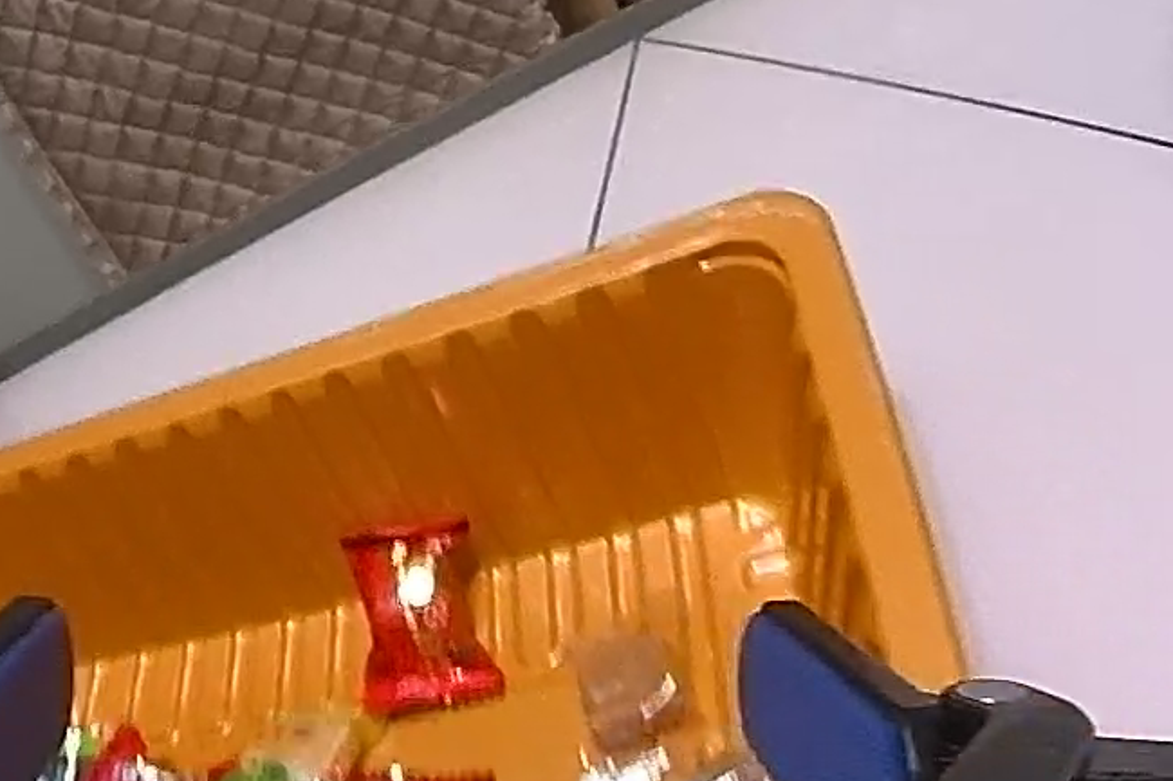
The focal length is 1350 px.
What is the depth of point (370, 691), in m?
0.314
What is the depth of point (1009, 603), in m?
0.264
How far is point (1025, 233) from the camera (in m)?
0.333
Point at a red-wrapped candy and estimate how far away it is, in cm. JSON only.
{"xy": [424, 650], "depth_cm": 31.0}
